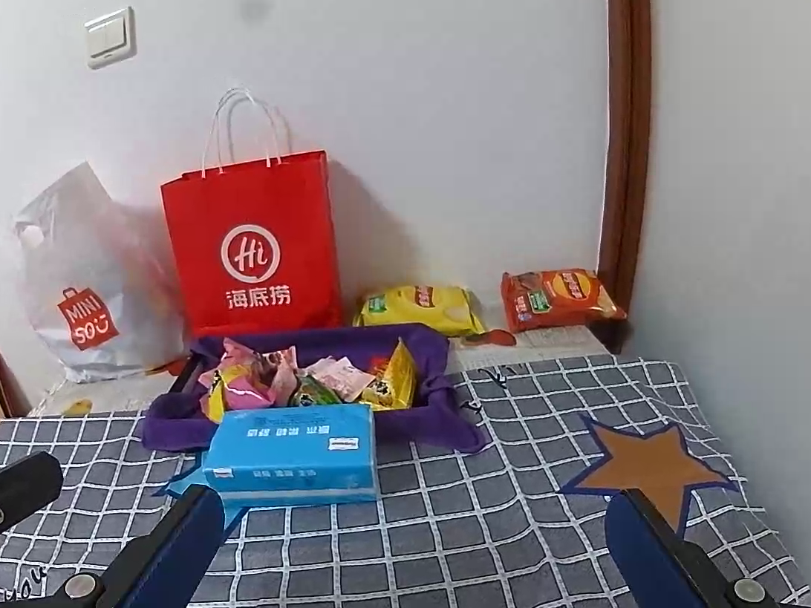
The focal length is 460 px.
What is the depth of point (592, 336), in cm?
67.3
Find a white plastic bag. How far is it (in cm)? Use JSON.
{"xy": [99, 301], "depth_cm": 53.6}
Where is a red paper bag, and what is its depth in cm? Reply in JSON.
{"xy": [251, 228], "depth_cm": 56.3}
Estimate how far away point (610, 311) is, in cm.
69.3
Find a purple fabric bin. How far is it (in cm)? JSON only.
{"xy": [177, 425], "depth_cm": 45.0}
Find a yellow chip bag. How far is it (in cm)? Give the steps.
Location: (445, 308)
Edge pixels: (360, 309), (473, 312)
Size in the image = √((473 − 360)² + (312 − 309)²) = 113 px
Real size ≈ 17.0 cm
Depth = focal length × real size / size in the image = 460 × 17.0 / 113 = 69.2 cm
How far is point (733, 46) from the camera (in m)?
0.353
